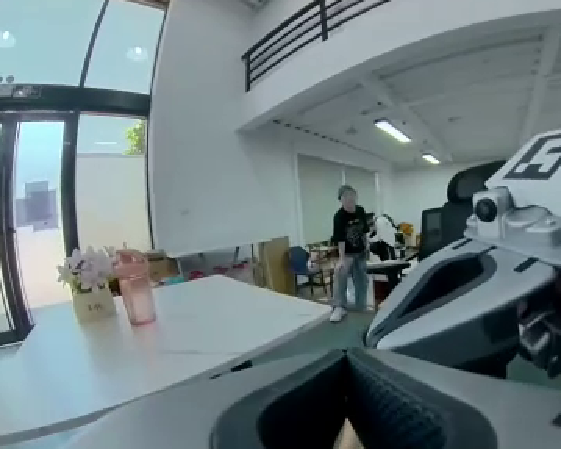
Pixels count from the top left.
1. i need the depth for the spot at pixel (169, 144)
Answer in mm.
approximately 2959 millimetres
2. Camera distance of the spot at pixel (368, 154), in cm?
approximately 581.3 centimetres
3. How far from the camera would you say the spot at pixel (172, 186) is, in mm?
approximately 2979 millimetres
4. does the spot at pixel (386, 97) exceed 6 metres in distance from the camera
no
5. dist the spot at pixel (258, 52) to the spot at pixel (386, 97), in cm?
approximately 214.3 centimetres
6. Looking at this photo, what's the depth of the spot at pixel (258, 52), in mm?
approximately 3346 millimetres
